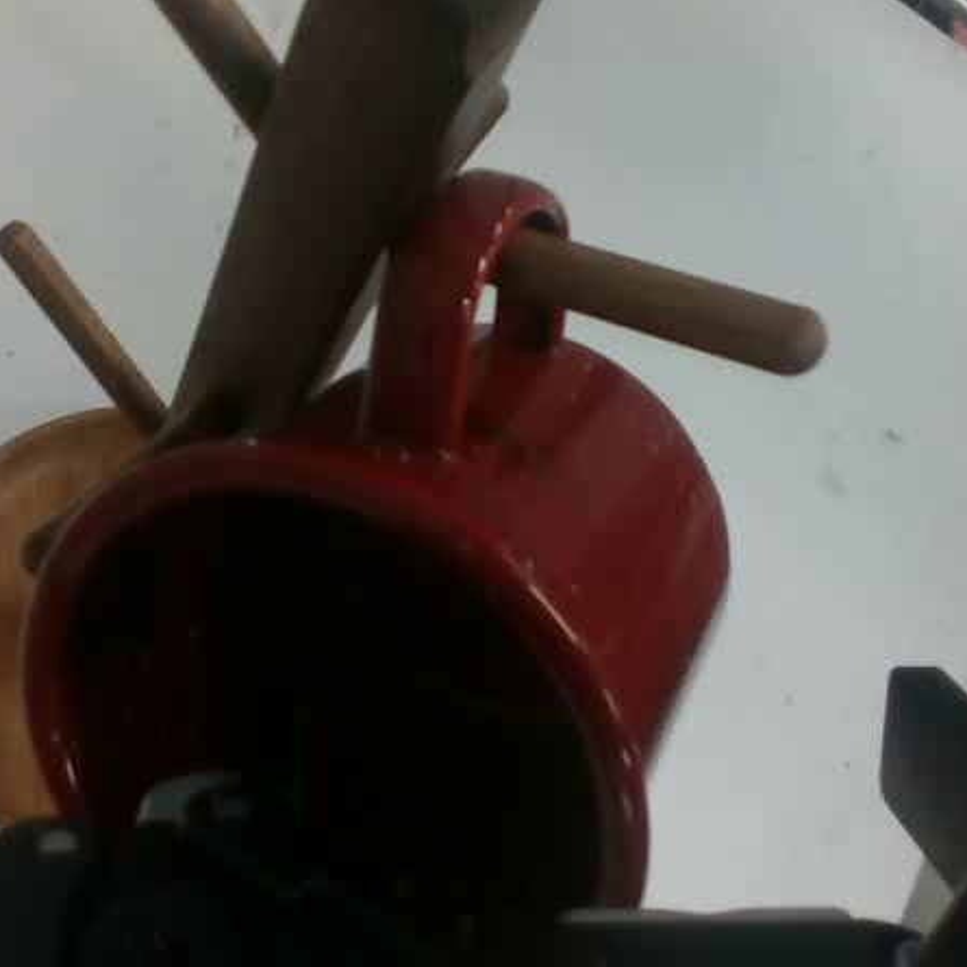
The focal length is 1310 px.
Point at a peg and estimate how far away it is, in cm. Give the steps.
Position in the image: (672, 309)
Opposite edges: (504, 258), (824, 350)
Size in pixels = √((824 - 504)² + (350 - 258)²) = 333 px
Real size ≈ 4.5 cm
Distance from the camera = focal length · real size / size in pixels = 1310 · 4.5 / 333 = 17.7 cm
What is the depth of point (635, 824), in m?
0.18
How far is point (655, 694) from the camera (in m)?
0.19
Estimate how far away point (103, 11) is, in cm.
52.6
